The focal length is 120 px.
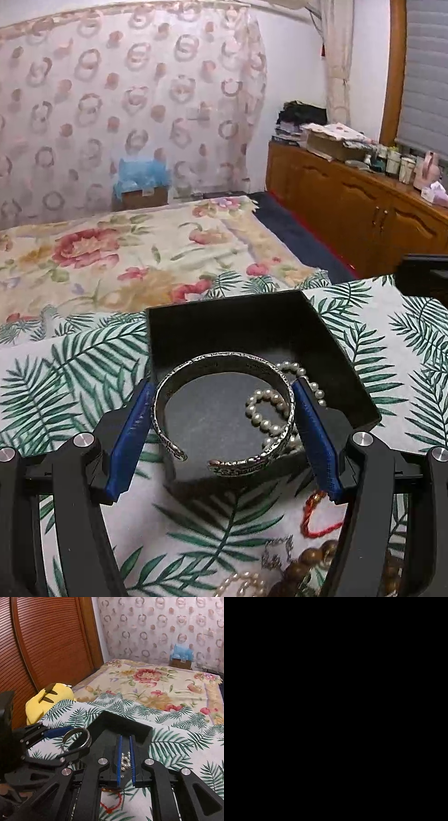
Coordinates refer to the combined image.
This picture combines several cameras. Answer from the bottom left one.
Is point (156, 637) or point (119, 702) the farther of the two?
point (156, 637)

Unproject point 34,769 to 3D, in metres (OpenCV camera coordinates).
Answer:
(-0.103, 0.076, 0.113)

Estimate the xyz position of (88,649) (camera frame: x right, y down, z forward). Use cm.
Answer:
(-28.5, -67.7, 120.7)

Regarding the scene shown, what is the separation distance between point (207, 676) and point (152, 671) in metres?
0.60

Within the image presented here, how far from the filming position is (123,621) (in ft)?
5.19

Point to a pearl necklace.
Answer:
(126,761)

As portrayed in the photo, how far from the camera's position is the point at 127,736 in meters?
0.27

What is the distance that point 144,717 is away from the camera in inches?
26.04

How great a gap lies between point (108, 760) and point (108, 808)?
171 millimetres

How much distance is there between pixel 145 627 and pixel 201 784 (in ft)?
6.71

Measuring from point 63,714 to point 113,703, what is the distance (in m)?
0.40

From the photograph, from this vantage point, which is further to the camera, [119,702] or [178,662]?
[178,662]

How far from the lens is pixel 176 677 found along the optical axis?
37.38 inches

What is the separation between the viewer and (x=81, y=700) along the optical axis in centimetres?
86.7

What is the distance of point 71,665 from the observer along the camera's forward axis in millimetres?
1073

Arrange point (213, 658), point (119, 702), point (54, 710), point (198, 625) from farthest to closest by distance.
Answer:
1. point (213, 658)
2. point (198, 625)
3. point (119, 702)
4. point (54, 710)

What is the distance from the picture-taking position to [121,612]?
4.874ft

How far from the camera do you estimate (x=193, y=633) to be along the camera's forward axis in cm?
117.1
